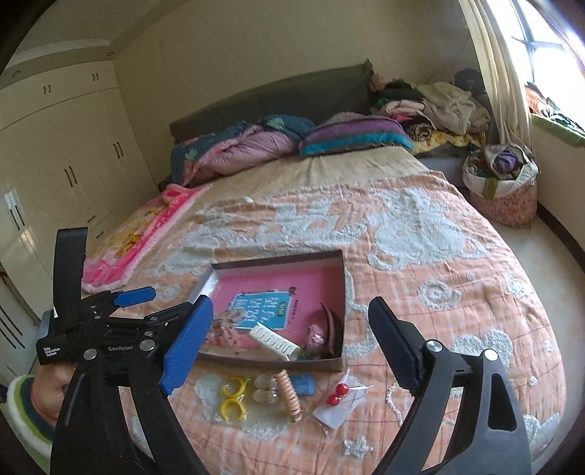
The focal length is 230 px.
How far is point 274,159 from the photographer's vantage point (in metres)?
1.391

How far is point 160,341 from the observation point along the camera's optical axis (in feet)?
0.251

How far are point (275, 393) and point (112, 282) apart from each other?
753 mm

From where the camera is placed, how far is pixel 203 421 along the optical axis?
231 mm

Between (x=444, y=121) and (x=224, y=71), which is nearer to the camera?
(x=444, y=121)

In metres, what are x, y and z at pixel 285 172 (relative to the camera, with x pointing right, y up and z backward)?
(-0.027, 0.333, -1.075)

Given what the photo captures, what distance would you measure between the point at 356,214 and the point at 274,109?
170.9 cm

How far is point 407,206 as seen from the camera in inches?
21.60

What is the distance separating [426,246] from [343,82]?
186.8 centimetres

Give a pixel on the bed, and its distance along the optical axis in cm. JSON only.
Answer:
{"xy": [420, 234], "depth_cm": 44.6}

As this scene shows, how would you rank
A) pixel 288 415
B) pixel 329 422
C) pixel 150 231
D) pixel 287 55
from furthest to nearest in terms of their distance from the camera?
pixel 287 55 > pixel 150 231 > pixel 288 415 > pixel 329 422

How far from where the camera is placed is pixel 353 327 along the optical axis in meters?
0.316

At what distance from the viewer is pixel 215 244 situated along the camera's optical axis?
0.650m

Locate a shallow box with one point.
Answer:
(340,277)

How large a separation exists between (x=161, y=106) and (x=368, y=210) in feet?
9.012

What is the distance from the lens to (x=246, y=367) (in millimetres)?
301

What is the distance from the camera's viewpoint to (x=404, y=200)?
0.578 metres

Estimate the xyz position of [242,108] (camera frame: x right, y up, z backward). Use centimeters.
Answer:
(-47.3, 127.9, -187.6)

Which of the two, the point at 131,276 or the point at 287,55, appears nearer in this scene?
the point at 131,276

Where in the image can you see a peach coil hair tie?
(288, 390)
